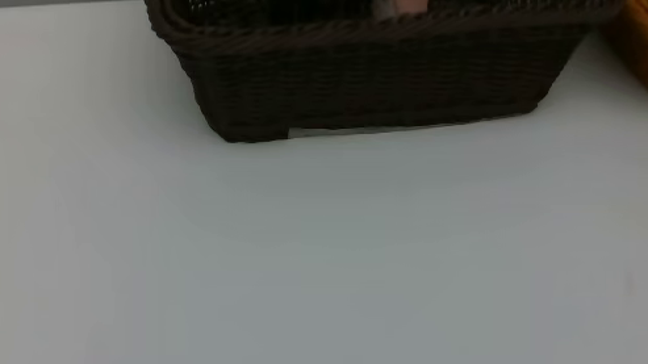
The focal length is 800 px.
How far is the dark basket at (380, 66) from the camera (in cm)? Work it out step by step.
True size ≈ 26.2 cm
Edges: (161, 38), (582, 38)
Size in pixels = 582 − 161 = 421 px
Distance = focal length × true size ÷ size in pixels = 800 × 26.2 ÷ 421 = 49.8 cm
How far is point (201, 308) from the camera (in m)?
0.458
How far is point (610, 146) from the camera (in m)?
0.555
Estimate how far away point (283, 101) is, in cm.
51.6
